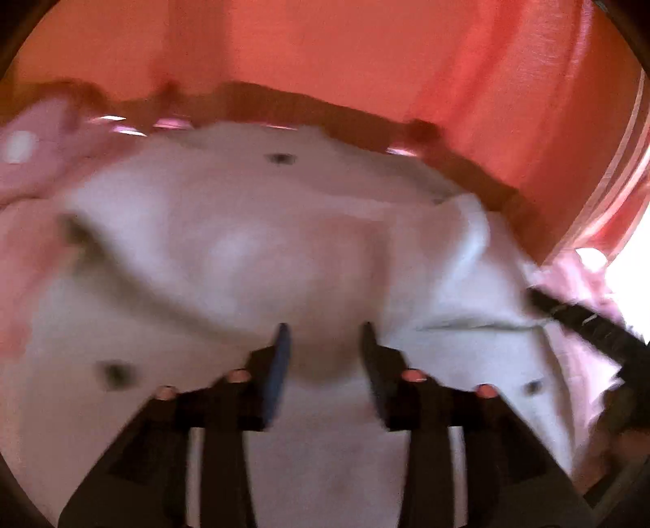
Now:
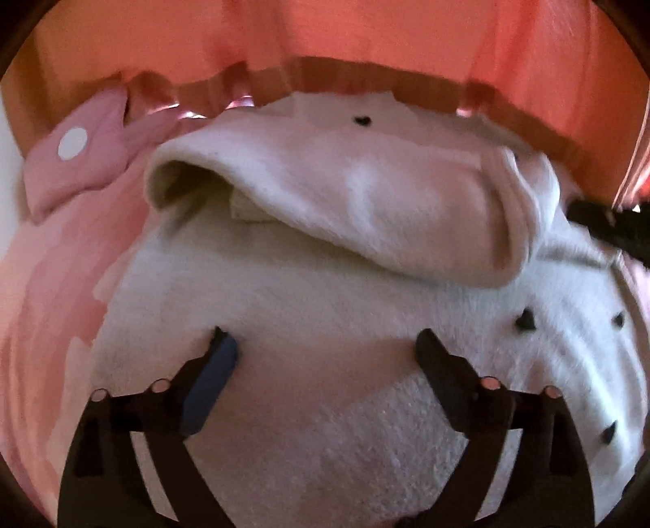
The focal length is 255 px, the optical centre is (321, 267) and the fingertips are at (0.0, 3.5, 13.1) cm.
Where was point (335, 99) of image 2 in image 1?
[262, 130]
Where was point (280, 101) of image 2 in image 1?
[206, 129]
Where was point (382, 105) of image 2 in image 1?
[309, 140]
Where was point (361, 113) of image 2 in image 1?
[283, 149]
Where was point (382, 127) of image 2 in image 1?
[298, 167]
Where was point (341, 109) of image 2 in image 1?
[264, 142]
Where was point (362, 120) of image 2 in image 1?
[279, 158]
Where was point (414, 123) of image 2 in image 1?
[335, 165]
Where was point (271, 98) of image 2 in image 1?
[202, 123]
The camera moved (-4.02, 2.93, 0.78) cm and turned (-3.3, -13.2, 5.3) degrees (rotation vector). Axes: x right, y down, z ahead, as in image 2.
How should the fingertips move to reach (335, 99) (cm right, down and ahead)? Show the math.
Same point in image 1: (262, 130)
Lens distortion: too large to triangulate
Depth ≈ 24.7 cm
Right of the camera ≈ 1.7 cm
Down from the camera ≈ -19.5 cm
Offset = (right, down, depth) - fingertips = (1.7, -19.5, 24.7) - (0.0, 3.5, 13.1) = (1.7, -23.0, 11.6) cm
Is that point where the fingertips would close? no
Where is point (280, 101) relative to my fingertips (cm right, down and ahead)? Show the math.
Same point in image 1: (206, 129)
Lens distortion: too large to triangulate
Depth ≈ 24.2 cm
Right of the camera ≈ -4.7 cm
Down from the camera ≈ -18.9 cm
Offset = (right, down, depth) - fingertips = (-4.7, -18.9, 24.2) - (0.0, 3.5, 13.1) = (-4.7, -22.4, 11.1) cm
Is that point where the fingertips would close? no
